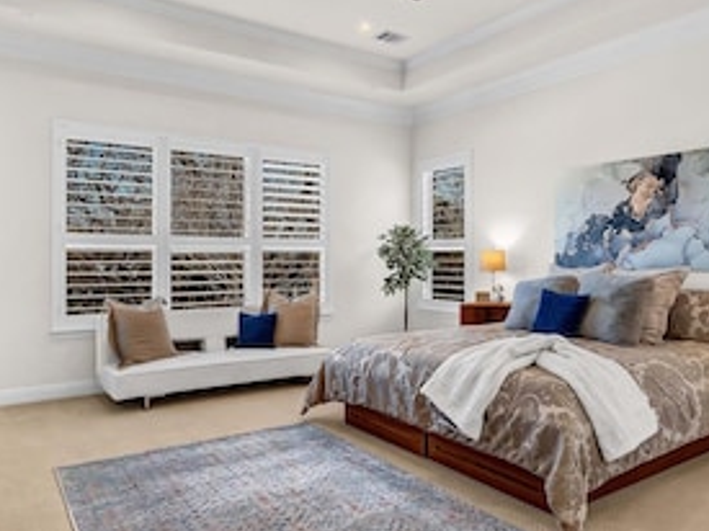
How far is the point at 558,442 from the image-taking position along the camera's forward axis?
2734 mm

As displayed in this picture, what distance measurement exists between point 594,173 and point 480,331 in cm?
182

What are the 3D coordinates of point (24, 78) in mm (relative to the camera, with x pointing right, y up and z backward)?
(-2618, 1496, -5261)

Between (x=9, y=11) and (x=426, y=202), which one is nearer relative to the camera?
(x=9, y=11)

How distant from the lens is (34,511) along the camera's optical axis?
10.0ft

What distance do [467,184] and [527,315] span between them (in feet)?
7.25

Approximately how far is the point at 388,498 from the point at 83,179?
3.94 meters

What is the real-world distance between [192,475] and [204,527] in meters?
0.68

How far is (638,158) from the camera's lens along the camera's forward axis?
4965 mm

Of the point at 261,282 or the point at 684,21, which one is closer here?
the point at 684,21

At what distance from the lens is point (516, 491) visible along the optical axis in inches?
120

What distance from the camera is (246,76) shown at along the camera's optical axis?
19.9ft

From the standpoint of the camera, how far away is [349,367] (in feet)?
13.8

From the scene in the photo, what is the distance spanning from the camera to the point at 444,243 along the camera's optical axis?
6916mm

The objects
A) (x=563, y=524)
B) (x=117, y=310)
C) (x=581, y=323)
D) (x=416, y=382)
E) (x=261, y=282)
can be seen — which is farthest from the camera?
(x=261, y=282)

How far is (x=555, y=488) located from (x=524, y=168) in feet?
12.7

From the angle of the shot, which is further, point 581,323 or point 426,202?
point 426,202

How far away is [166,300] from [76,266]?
2.60 feet

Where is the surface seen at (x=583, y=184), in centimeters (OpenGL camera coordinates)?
(201, 70, -535)

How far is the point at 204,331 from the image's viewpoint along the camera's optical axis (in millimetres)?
5715

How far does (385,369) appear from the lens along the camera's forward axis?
3.88 metres

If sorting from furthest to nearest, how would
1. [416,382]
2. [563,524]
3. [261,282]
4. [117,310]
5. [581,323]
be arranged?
[261,282] → [117,310] → [581,323] → [416,382] → [563,524]

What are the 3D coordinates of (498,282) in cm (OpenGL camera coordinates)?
(147, -17, -622)
